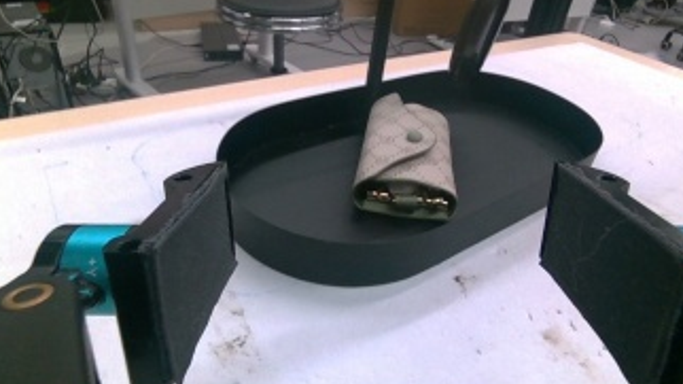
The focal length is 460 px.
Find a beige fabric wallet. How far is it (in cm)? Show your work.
Position in the image: (406, 187)
Edge pixels: (364, 149), (450, 165)
Apparent size = √((450 − 364)² + (165 − 149)²) = 87 px
Physical size ≈ 5.5 cm
Distance = focal length × physical size / apparent size = 460 × 5.5 / 87 = 29.1 cm
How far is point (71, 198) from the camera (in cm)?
27.1
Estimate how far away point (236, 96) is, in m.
0.404
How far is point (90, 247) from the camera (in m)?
0.078
